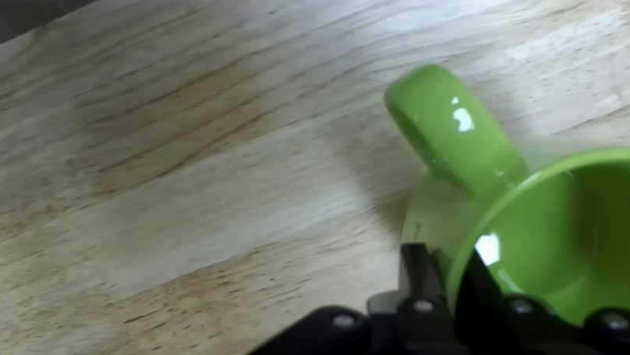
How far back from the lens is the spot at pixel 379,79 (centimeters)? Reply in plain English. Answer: The estimated depth of the spot at pixel 379,79 from the camera is 27.5 cm.
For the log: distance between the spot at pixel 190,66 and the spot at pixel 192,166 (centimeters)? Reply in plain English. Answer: The estimated distance from the spot at pixel 192,166 to the spot at pixel 190,66 is 4.8 cm.
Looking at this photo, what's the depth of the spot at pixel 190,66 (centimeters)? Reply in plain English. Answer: The distance from the camera to the spot at pixel 190,66 is 28.2 cm.
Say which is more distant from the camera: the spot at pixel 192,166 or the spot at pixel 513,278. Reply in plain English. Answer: Between the spot at pixel 192,166 and the spot at pixel 513,278, the one lying at greater depth is the spot at pixel 192,166.
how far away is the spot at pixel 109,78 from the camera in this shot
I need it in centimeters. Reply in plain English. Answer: The photo places the spot at pixel 109,78 at a depth of 28.6 cm.
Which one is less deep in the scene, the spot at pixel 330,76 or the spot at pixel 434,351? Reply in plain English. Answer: Of the spot at pixel 434,351 and the spot at pixel 330,76, the one nearer the lens is the spot at pixel 434,351.
